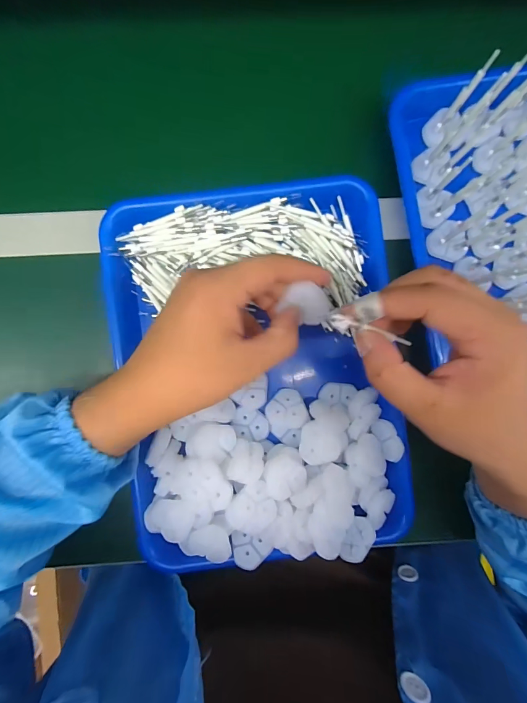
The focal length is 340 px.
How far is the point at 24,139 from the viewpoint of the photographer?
24.41 inches

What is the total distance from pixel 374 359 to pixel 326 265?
0.464ft

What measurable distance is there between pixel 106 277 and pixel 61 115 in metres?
0.544

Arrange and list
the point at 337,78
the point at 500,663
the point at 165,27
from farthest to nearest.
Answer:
the point at 337,78 → the point at 165,27 → the point at 500,663

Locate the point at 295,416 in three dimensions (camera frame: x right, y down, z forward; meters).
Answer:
(0.029, 0.058, 0.311)

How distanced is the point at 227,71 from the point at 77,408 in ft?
2.378

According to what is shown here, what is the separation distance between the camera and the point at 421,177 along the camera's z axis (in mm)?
325

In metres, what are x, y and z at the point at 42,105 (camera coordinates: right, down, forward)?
(-0.389, -0.434, 0.606)

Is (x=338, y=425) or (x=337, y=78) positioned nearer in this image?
(x=338, y=425)

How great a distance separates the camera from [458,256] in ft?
1.067

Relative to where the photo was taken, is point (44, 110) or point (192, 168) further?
point (192, 168)

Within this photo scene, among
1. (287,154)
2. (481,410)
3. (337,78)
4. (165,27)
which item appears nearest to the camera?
(481,410)

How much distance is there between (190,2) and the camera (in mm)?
581

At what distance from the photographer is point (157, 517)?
0.294 metres

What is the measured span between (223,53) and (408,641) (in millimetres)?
886

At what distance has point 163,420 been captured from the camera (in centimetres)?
22.0

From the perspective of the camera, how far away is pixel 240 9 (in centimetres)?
60.0

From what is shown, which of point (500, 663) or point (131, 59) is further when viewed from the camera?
point (131, 59)

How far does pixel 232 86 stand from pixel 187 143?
0.136 meters

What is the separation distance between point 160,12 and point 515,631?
0.924 metres

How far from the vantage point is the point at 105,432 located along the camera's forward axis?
0.677ft

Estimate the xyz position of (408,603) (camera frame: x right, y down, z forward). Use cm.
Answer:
(13.4, 23.4, 31.9)

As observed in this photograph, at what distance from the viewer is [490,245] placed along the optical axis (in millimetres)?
319
